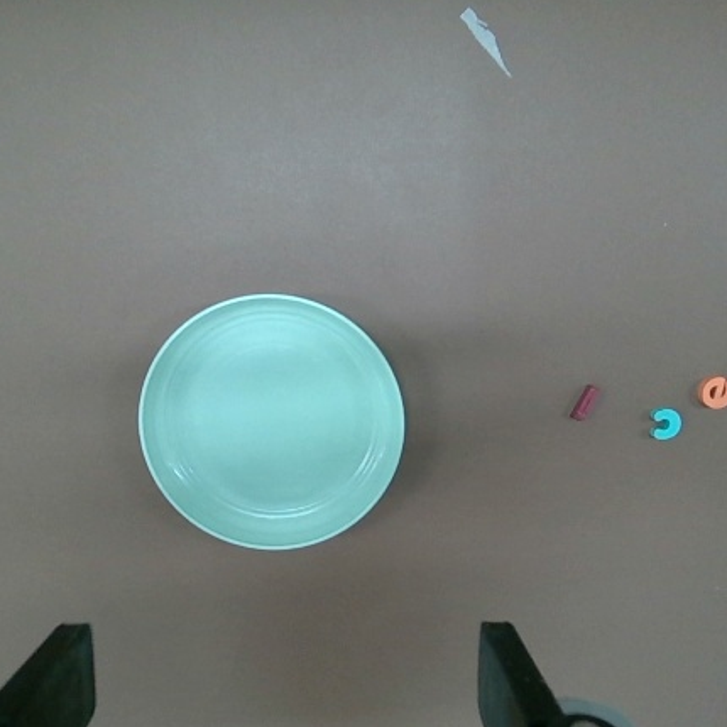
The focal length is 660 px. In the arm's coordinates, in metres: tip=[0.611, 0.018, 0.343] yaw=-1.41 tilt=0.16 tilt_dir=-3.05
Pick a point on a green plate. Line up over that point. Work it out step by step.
Green plate: at (274, 406)
Where the gripper would land: (320, 361)
Offset right in the picture: about -0.036 m
Offset up in the picture: about -0.035 m
Picture right, in the arm's axes = (cos(yaw), sin(yaw)) = (cos(-1.41), sin(-1.41)) = (0.160, -0.987)
Picture up, in the arm's axes = (-sin(yaw), cos(yaw)) = (0.987, 0.160)
Move = offset right * picture right + offset up * picture up = -0.036 * (0.160, -0.987) + (-0.035) * (0.987, 0.160) = (-0.040, 0.030) m
Target = tip + move = (0.611, 0.018) + (-0.040, 0.030) = (0.571, 0.048) m
Length of the move = sqrt((-0.040)^2 + 0.030^2) = 0.050 m
Lined up already (within 0.02 m)? 0.050 >= 0.02, so no
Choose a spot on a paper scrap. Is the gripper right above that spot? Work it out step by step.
Paper scrap: at (477, 26)
Where the gripper would land: (320, 361)
Offset right in the picture: about 0.115 m
Offset up in the picture: about 0.233 m
Picture right, in the arm's axes = (cos(yaw), sin(yaw)) = (cos(-1.41), sin(-1.41)) = (0.160, -0.987)
Picture up, in the arm's axes = (-sin(yaw), cos(yaw)) = (0.987, 0.160)
Move = offset right * picture right + offset up * picture up = 0.115 * (0.160, -0.987) + 0.233 * (0.987, 0.160) = (0.248, -0.076) m
Target = tip + move = (0.611, 0.018) + (0.248, -0.076) = (0.859, -0.058) m
Length of the move = sqrt(0.248^2 + (-0.076)^2) = 0.259 m
Lined up (within 0.02 m)? 0.259 >= 0.02, so no
